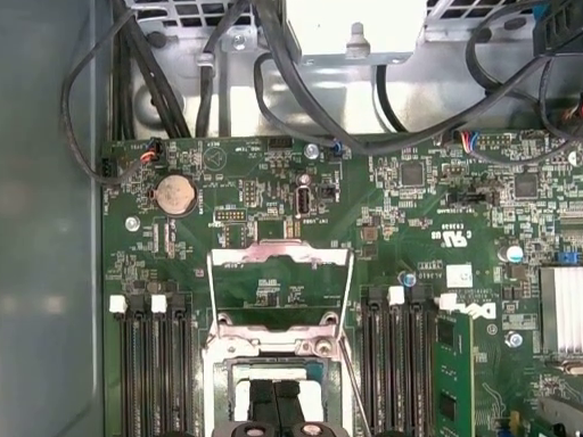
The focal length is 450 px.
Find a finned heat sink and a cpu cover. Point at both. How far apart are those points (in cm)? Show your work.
Finned heat sink: pixel (574, 310), depth ≈ 21.7 cm
Cpu cover: pixel (280, 254), depth ≈ 23.0 cm
Difference across the image ≈ 14.5 cm
Depth difference = 23.0 - 21.7 = 1.3 cm
Distance = sqrt(difference across the image^2 + depth difference^2) = sqrt(14.5^2 + 1.3^2) = 14.6 cm
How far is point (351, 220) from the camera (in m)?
0.23
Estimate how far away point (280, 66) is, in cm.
17.3
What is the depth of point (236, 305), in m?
0.23
